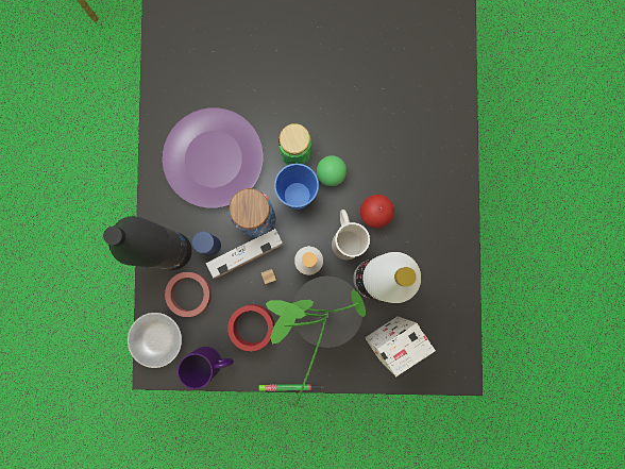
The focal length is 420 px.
Query: how far is it the box at (245, 253) to the bottle at (147, 244)
Result: 25.1 cm
Query: From this vantage point, how far off is the bottle at (147, 244)?
Result: 70.5 cm
Query: For this image, is the camera closer to the box at (245, 253) or not, when compared with point (586, 205)? Answer yes or no.
Result: yes
Query: Taking depth into account, what's the distance between point (199, 363) and the jar at (294, 145)?
Result: 52.6 cm
Query: What depth does the camera see the jar at (294, 145) at?
Result: 88.5 cm
Query: What's the range from the camera to the cup at (296, 185)?
Result: 97.4 cm
Query: Judging by depth only, is point (166, 241) nearer to the viewer than point (173, 391)? Answer yes or no.
Result: yes
